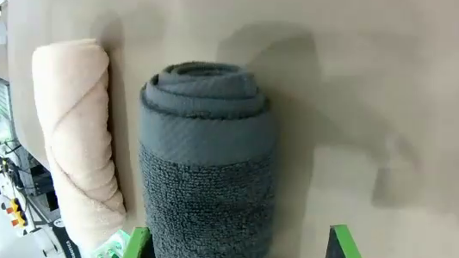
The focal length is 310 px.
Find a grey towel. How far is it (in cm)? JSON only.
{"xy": [208, 198], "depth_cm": 15.0}
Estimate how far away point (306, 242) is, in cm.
20.5
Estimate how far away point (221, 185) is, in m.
0.148
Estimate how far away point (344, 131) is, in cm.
17.0
